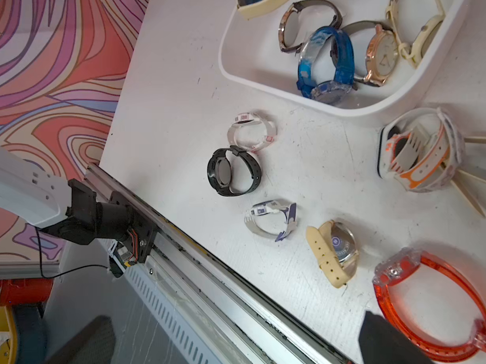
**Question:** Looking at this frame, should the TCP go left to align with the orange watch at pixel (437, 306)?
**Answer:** No.

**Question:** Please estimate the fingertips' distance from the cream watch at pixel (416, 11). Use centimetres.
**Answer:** 31.1

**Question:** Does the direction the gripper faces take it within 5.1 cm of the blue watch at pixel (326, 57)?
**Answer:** No.

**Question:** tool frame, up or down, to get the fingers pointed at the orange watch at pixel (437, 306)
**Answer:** down

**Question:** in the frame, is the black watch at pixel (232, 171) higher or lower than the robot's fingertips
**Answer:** Higher.

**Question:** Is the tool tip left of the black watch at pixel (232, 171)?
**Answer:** No.

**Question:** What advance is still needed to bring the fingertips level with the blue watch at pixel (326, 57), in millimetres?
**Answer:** 284

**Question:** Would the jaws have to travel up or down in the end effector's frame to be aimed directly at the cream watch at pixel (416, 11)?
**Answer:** up

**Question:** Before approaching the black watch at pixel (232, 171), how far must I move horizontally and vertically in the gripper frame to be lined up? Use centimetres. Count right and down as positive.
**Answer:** -1.8, 7.3

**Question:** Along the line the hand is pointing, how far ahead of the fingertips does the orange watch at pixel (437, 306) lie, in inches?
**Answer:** 3.4

